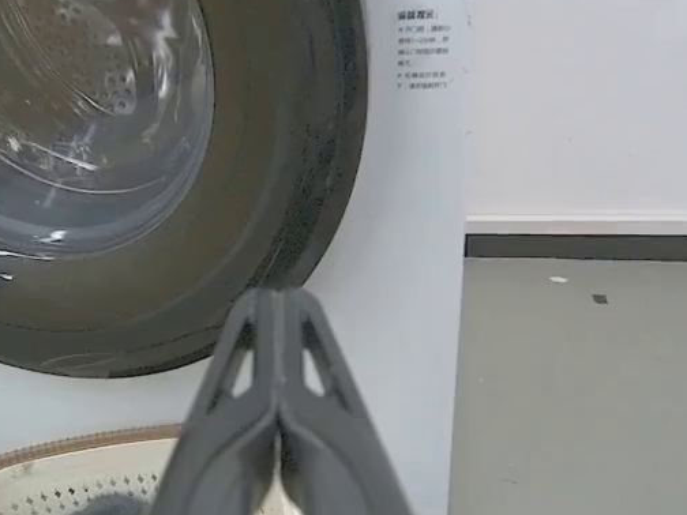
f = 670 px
More than 21 cm between the camera and the point at (410, 108)? Yes or no?
=> yes
For the point at (440, 409) and the point at (349, 243), how much farther from the camera is the first?
=> 7.7 cm
Between the point at (349, 243) and the point at (440, 409), what's the distance?
=> 17.0 cm
What's the range from the camera to the point at (186, 382)?
=> 55.6 cm
Which of the point at (532, 427) and the point at (536, 250) is at the front, depth-wise?
=> the point at (532, 427)
Along the viewing direction, how far away is the point at (446, 333)?
=> 50.3 cm
